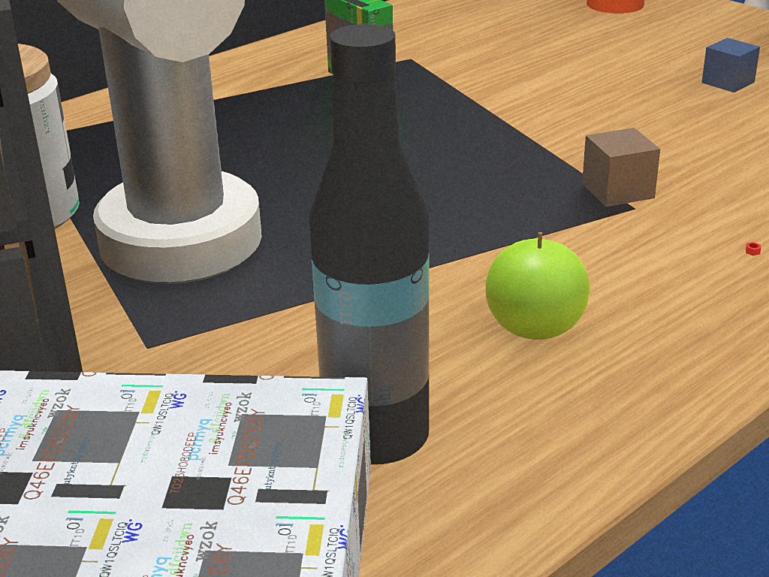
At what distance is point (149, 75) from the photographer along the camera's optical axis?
73.4 cm

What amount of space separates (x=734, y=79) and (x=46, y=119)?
23.71 inches

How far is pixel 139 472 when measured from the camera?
534 millimetres

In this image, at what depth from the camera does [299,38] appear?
119.8 cm

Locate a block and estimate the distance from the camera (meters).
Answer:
[620, 167], 0.857 meters

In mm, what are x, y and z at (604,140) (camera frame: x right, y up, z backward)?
(166, 111, -874)

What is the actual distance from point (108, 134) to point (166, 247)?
10.65 inches

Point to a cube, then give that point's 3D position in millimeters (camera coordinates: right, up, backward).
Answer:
(730, 64), at (311, 201, -1043)

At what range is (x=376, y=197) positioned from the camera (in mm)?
552

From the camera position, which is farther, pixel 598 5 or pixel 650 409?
pixel 598 5

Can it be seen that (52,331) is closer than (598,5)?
Yes

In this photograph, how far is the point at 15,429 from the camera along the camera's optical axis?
0.563m

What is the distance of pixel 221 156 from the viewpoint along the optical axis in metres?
0.961

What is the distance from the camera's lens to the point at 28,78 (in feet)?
2.618

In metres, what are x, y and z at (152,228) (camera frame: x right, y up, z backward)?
(-0.157, 0.041, -0.787)

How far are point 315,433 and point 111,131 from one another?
0.540 metres

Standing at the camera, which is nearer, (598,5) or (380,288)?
(380,288)

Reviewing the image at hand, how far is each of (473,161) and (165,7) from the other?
32.6 cm

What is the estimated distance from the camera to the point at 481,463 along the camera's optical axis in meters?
0.628
